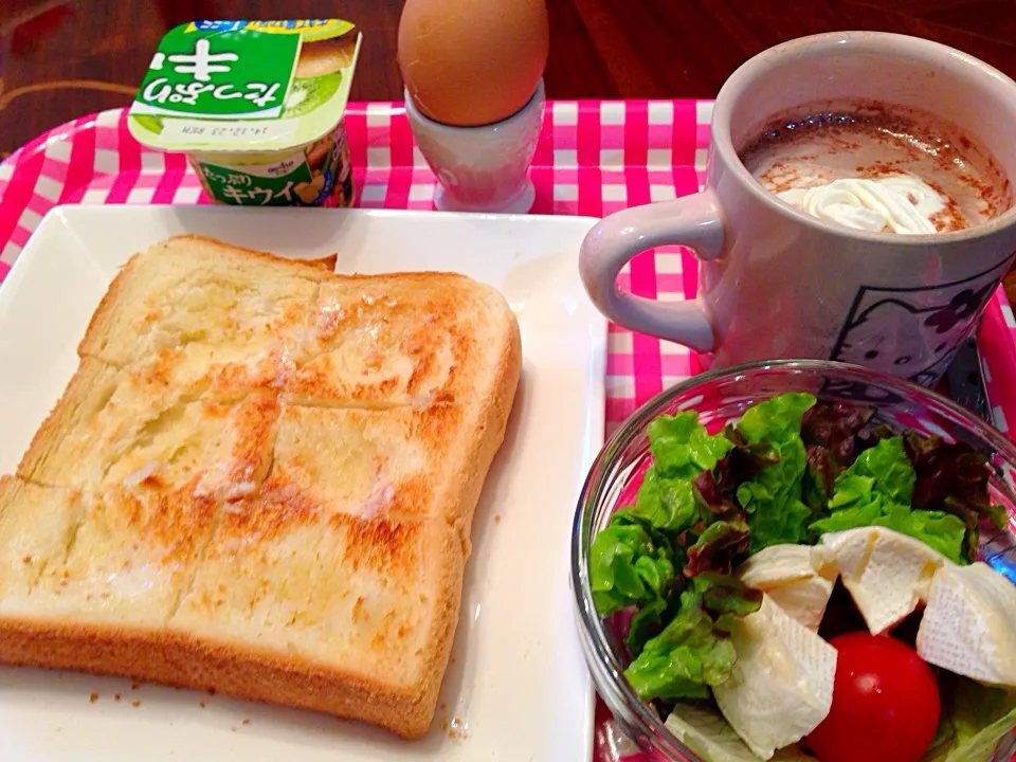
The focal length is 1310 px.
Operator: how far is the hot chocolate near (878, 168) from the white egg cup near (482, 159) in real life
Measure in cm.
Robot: Around 13.3 centimeters
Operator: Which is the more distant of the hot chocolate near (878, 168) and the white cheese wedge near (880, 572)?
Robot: The hot chocolate
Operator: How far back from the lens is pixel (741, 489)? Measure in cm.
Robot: Around 31.8 centimeters
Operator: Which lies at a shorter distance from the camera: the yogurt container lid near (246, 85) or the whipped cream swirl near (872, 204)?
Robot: The whipped cream swirl
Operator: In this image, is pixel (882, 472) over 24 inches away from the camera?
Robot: No
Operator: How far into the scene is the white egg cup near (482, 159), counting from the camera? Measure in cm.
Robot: Around 43.0 centimeters
